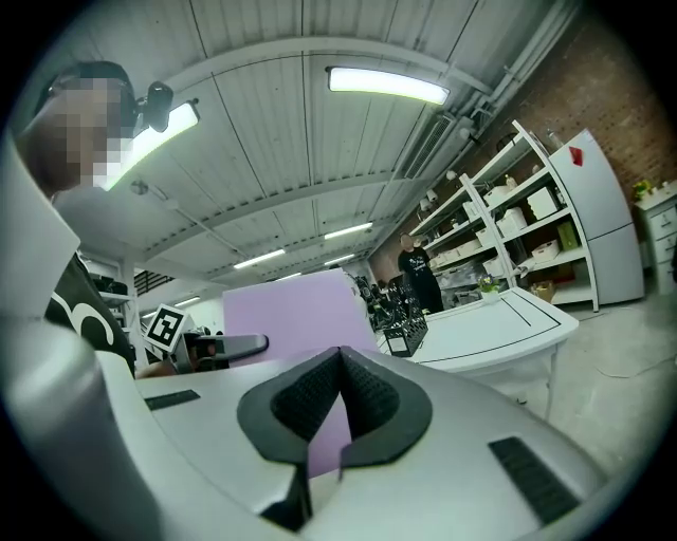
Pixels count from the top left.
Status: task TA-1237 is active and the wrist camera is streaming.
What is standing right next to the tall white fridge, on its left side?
White shelving units
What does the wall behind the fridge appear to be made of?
Brick
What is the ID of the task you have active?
The active task ID is TA-1237.
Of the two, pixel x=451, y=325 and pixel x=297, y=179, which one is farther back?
pixel x=297, y=179
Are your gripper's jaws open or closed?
Closed or nearly closed
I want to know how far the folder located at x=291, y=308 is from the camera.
0.9 ft
